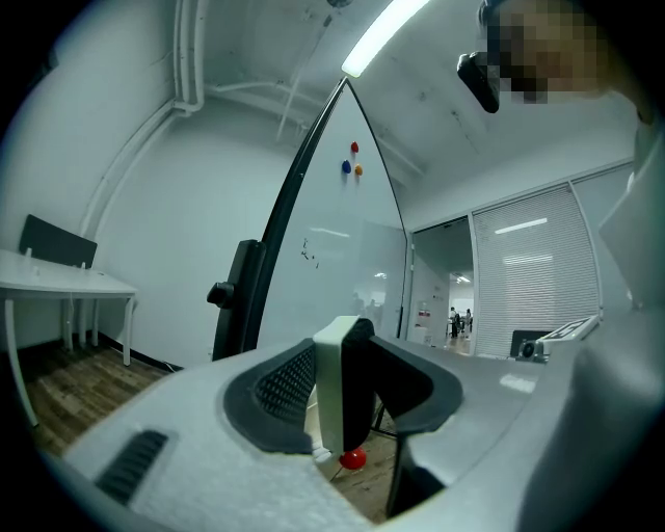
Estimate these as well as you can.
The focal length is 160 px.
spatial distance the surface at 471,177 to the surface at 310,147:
254.6 cm
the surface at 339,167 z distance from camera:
28.2 cm
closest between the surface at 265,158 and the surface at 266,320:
the surface at 266,320
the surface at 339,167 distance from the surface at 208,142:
198.5 cm
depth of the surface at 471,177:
157.7 cm
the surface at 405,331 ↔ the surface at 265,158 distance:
297.4 cm
